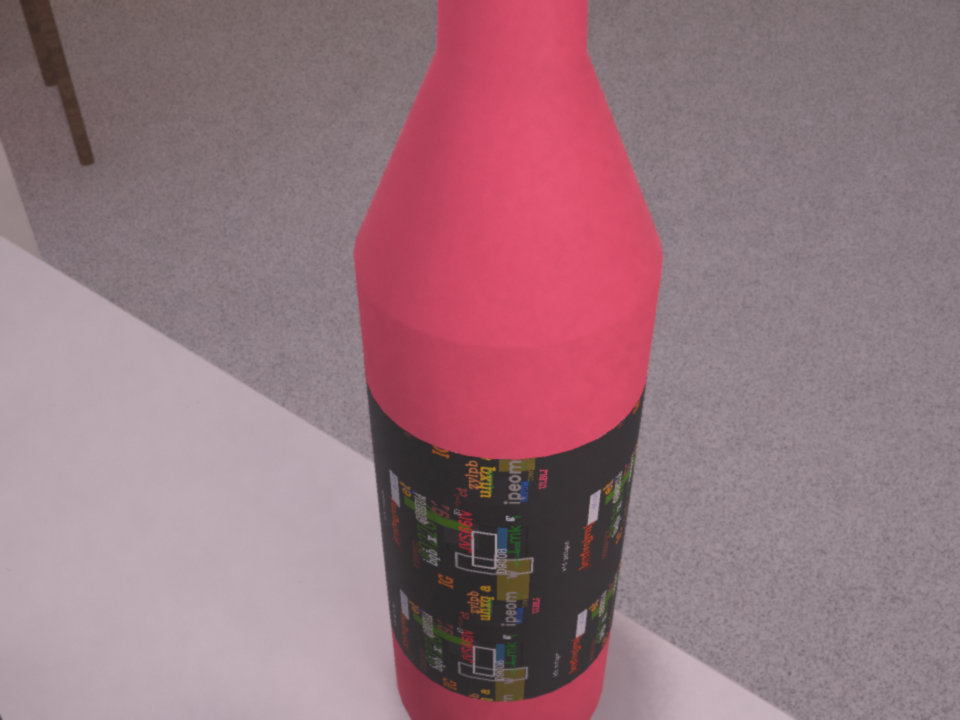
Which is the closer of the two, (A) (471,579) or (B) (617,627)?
(A) (471,579)

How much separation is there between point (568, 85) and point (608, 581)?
0.516ft

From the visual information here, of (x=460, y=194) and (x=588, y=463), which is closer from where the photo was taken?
(x=460, y=194)

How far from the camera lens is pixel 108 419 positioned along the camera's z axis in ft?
1.553

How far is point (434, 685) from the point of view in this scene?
1.078 feet

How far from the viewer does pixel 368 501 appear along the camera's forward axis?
0.436 metres

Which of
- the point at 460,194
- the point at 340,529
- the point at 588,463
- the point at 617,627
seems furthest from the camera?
the point at 340,529

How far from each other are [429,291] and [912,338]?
5.103 feet

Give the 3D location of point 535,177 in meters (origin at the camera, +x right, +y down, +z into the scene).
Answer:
(0.012, -0.038, 0.215)

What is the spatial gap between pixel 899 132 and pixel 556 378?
211.1 centimetres

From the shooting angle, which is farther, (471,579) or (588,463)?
(471,579)

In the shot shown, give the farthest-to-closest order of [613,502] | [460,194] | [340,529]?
[340,529], [613,502], [460,194]

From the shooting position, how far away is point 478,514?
0.264 metres

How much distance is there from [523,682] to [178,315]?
4.761ft

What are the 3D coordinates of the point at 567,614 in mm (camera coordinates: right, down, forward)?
(25, 74, 300)

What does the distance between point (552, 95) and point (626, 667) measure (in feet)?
0.780

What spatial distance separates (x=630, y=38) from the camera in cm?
245.3

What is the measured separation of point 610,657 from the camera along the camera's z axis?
37.9 centimetres

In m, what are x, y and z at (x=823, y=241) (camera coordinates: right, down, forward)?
(0.607, -0.209, 1.820)

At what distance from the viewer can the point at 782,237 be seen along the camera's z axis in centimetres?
182.9

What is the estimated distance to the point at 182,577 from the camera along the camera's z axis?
407 mm

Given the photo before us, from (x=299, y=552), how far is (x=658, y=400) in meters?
1.149

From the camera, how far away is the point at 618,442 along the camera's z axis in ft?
0.866
